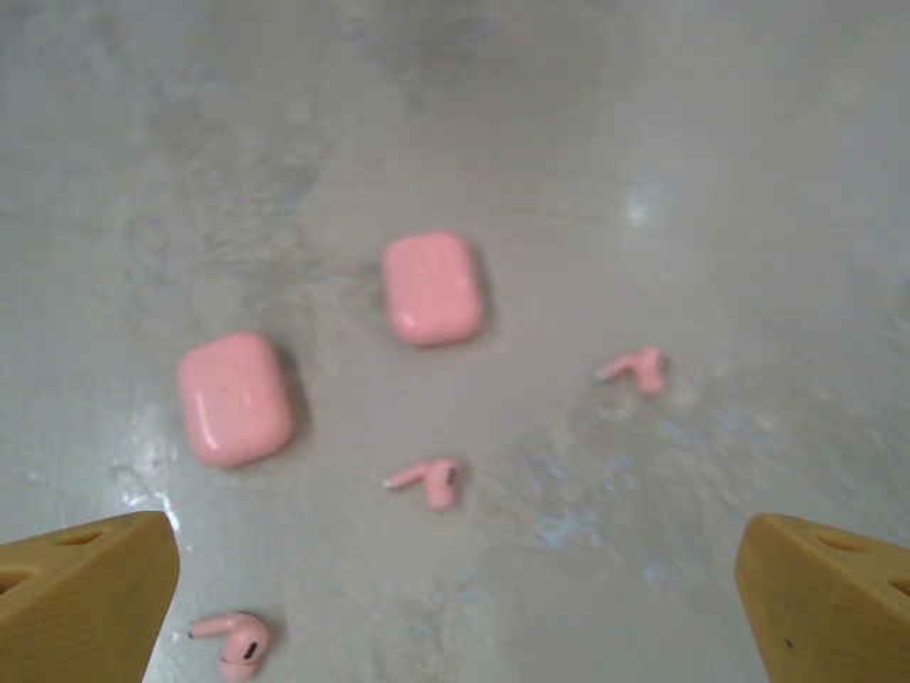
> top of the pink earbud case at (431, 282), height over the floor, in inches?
0.8 inches
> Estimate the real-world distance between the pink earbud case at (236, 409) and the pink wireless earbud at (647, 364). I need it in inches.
7.5 inches
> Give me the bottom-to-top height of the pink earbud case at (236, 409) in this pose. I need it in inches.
0.8 inches
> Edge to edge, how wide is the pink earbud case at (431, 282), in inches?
1.7 inches
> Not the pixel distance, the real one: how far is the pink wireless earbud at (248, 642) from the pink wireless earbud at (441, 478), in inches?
3.8 inches
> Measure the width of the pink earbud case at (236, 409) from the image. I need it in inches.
1.7 inches
